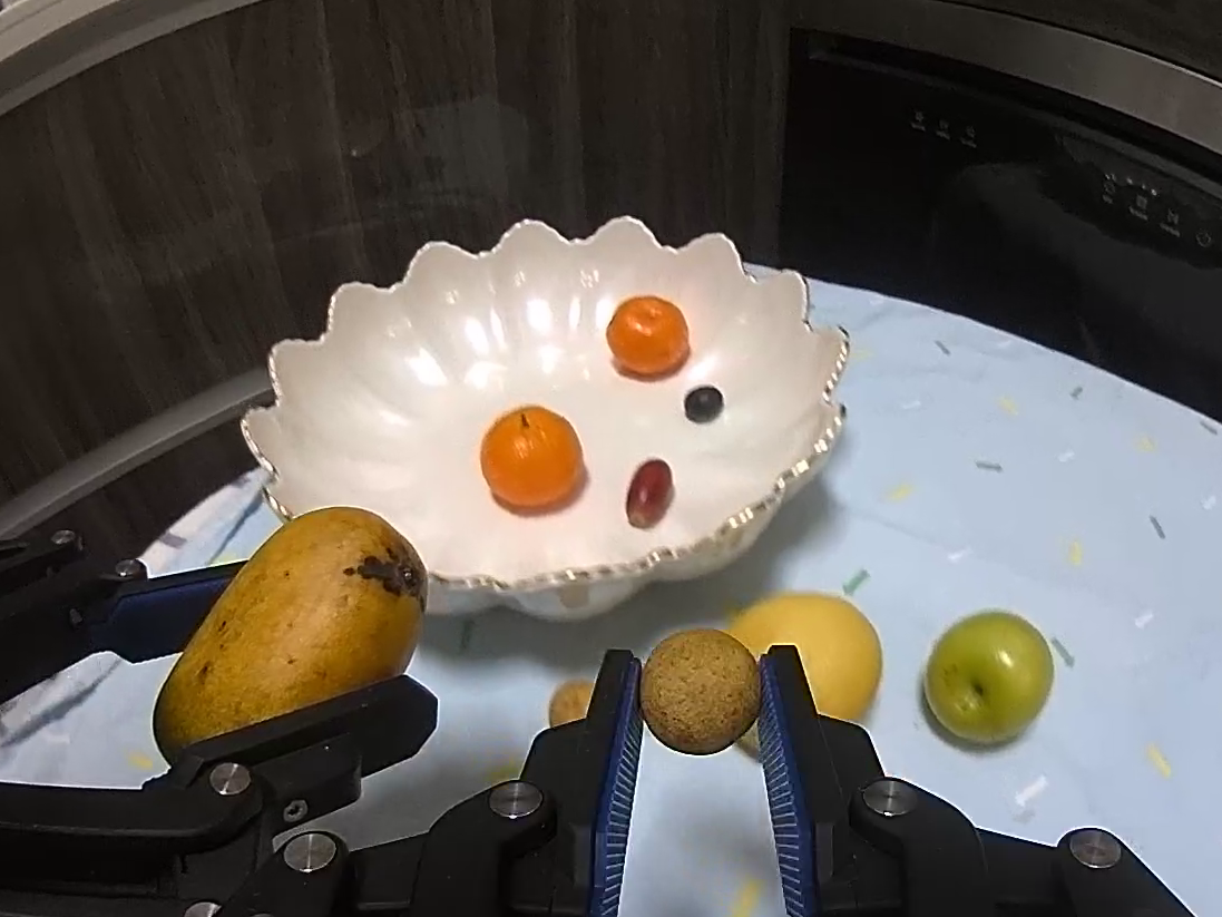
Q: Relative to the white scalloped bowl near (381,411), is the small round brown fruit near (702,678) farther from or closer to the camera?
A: closer
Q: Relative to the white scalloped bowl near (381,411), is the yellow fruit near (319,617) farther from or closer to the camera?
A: closer
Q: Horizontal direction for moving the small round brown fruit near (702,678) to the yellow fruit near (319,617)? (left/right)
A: left
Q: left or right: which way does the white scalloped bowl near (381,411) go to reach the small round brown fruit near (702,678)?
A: right
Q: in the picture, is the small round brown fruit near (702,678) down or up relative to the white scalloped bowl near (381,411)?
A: down
